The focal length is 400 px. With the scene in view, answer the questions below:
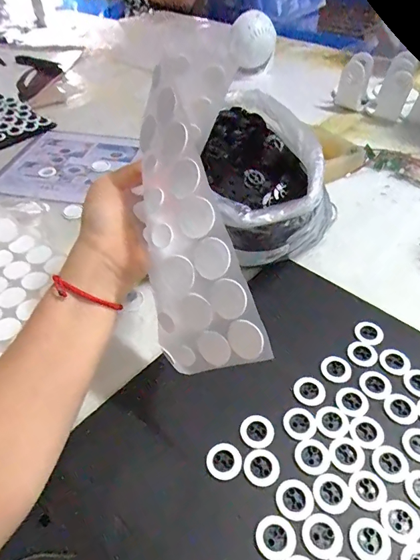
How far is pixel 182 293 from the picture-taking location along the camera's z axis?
0.302 m

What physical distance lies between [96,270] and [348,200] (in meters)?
0.416

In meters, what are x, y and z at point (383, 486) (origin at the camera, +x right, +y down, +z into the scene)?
(0.138, 0.165, 0.320)

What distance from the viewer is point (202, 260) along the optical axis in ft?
0.927

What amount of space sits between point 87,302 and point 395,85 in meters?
0.699

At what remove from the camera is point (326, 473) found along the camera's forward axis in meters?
0.327

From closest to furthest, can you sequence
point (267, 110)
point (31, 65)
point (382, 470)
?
point (382, 470) < point (267, 110) < point (31, 65)

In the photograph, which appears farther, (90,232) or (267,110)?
(267,110)

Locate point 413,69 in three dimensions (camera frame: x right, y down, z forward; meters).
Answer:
(0.359, -0.372, 0.709)

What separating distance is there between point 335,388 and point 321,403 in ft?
0.070

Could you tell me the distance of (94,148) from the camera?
0.709m

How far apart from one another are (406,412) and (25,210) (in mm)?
542

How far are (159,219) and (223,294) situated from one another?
0.075m

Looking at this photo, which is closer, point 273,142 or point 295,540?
point 295,540

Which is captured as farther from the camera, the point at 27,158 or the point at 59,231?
the point at 27,158

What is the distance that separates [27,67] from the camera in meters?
0.839

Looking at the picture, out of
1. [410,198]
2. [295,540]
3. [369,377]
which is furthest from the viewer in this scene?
[410,198]

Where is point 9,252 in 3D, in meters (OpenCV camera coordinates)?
(-0.245, -0.034, 0.490)

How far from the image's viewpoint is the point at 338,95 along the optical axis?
796 millimetres

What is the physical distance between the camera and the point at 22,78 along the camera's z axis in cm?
86.4

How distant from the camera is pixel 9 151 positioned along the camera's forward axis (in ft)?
2.373

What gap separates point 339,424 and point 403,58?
0.681m

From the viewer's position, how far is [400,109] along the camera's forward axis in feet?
2.439
